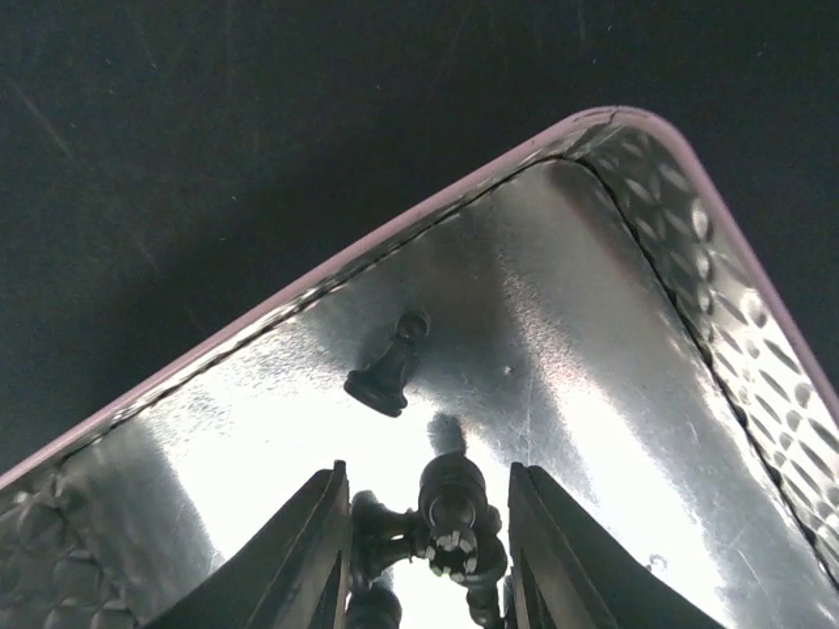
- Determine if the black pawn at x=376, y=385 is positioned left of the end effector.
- Yes
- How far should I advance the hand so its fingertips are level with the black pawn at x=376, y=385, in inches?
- Looks like 1.0 in.
